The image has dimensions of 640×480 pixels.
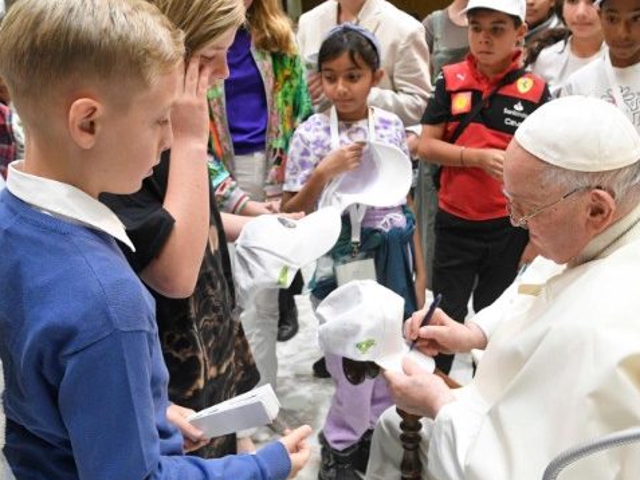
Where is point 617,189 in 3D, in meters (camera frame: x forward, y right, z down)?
(1.44, 0.60, -0.10)

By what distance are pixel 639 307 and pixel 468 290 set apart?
5.02ft

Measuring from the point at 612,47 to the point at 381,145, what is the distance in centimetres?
110

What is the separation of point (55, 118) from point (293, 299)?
277 centimetres

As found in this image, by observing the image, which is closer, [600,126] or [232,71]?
[600,126]

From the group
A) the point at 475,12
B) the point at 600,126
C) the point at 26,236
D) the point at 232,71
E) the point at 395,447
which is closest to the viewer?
the point at 26,236

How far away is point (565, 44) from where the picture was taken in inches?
131

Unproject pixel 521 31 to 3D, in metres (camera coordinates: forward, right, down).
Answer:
(2.77, 0.78, -0.81)

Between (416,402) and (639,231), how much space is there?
589mm

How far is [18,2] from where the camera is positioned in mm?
966

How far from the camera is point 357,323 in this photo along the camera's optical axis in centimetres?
169

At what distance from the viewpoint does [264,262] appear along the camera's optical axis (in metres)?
1.93

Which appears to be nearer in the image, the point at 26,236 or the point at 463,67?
the point at 26,236

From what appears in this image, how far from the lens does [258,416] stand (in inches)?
46.2

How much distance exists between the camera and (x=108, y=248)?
0.97 metres

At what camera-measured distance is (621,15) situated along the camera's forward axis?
2730 millimetres

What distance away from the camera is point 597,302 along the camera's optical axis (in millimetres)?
1327

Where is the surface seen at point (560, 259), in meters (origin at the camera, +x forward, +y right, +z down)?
(1.53, 0.51, 0.04)

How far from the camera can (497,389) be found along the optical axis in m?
1.54

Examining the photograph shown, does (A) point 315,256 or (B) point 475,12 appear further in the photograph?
(B) point 475,12

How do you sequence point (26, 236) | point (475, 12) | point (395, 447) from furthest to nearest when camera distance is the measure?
point (475, 12) > point (395, 447) > point (26, 236)

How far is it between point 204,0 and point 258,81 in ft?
3.54

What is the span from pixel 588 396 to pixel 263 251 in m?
0.95
